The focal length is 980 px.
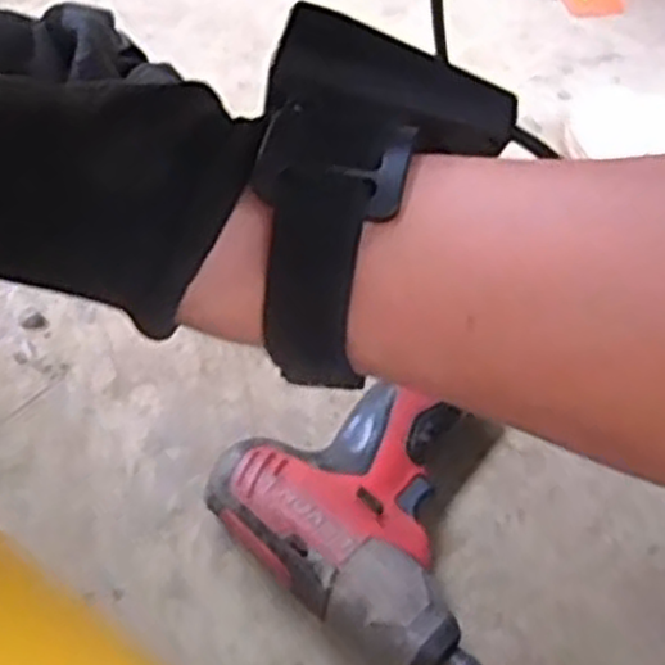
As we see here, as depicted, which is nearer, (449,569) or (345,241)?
(345,241)

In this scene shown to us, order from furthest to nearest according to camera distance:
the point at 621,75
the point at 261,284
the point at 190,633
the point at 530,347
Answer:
the point at 621,75, the point at 190,633, the point at 261,284, the point at 530,347

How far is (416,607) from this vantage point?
45.9 centimetres

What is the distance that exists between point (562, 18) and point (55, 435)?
22.00 inches

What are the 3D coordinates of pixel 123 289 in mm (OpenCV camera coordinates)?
(-52, -11, 243)

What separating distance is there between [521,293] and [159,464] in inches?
14.87

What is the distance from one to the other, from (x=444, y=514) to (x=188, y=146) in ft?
1.12

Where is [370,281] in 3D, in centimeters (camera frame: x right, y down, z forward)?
(0.9, -1.2, 22.4)

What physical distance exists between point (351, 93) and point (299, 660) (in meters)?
0.32

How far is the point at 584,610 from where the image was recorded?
0.53m

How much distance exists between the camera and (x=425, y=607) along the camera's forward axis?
0.46 meters

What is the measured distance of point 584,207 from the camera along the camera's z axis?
0.691ft

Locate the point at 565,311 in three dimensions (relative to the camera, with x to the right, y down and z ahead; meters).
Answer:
(0.048, -0.004, 0.204)

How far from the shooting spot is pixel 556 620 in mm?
523

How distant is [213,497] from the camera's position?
505 mm

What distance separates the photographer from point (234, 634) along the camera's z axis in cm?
49.7

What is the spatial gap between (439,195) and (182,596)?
34.2cm

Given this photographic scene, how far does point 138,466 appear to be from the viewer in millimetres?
548

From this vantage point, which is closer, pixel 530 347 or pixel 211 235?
pixel 530 347

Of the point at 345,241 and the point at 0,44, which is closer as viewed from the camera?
the point at 345,241

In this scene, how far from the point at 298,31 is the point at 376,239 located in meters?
0.08

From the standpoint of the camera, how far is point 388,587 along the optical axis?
46.3 centimetres

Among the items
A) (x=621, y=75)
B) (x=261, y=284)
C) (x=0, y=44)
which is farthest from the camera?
(x=621, y=75)
